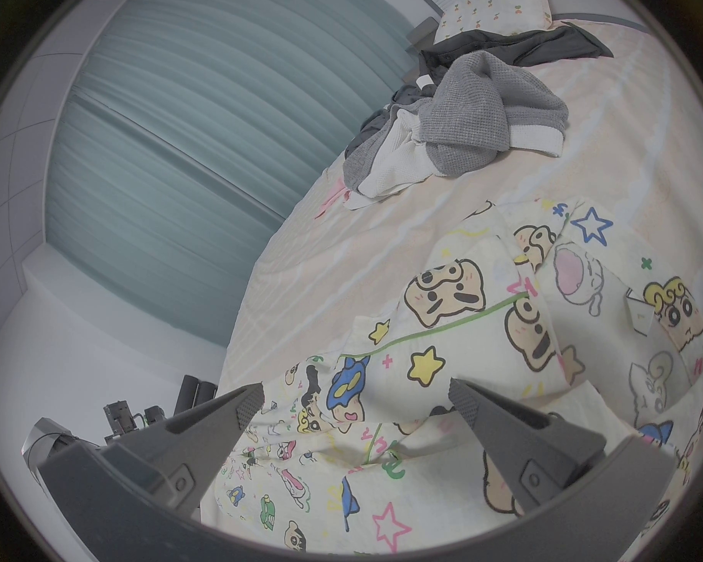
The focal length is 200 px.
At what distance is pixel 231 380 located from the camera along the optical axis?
492 mm

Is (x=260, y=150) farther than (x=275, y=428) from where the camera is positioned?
Yes

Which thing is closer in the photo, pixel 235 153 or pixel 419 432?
pixel 419 432

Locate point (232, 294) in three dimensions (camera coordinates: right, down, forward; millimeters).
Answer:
(-1095, 123, 1652)

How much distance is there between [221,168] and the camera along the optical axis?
1074mm

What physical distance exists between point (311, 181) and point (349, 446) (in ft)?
4.721

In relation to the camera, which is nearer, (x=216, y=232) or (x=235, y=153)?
(x=235, y=153)

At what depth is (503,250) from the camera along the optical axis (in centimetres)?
9.9

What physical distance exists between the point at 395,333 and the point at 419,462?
78mm

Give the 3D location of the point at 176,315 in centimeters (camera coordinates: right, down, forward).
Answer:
(-177.7, 33.6, 158.8)

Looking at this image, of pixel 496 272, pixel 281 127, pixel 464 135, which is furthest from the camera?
pixel 281 127

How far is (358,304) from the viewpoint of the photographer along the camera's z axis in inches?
9.01

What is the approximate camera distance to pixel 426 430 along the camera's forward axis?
104mm

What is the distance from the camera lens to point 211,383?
159.4cm

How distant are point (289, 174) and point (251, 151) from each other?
297 mm

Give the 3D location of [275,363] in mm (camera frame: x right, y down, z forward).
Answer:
(-134, 145, 321)

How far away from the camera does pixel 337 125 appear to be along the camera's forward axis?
43.25 inches

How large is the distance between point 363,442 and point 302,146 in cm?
146.0

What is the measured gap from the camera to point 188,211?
45.56 inches

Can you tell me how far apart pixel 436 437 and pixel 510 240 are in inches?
5.22

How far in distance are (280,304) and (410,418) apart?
39.9 centimetres

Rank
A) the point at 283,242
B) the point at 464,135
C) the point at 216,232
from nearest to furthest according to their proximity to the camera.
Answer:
the point at 464,135, the point at 283,242, the point at 216,232

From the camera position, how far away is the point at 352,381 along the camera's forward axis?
0.132 metres
